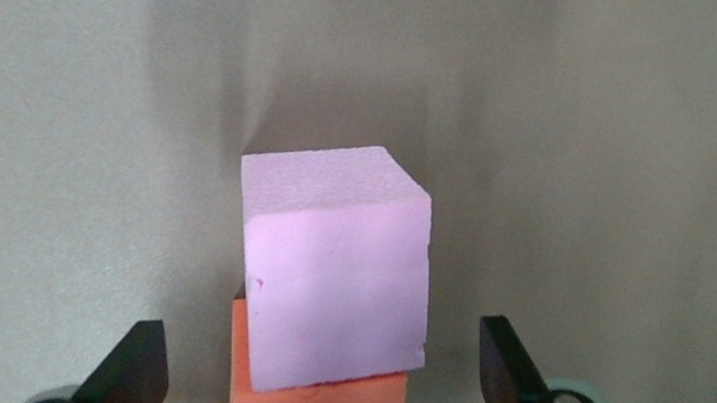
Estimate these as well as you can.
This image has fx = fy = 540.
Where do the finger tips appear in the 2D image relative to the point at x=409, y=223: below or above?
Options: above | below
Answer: below
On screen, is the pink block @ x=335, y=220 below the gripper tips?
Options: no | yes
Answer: no
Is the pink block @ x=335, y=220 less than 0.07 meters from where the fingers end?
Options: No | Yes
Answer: Yes
